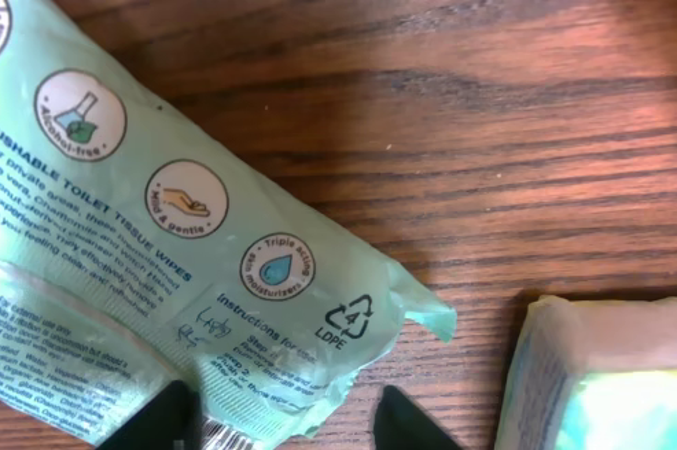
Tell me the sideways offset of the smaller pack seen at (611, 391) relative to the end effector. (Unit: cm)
Right by 5.9 centimeters

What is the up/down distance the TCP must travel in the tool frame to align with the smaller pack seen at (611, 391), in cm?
Up by 1.5 centimeters

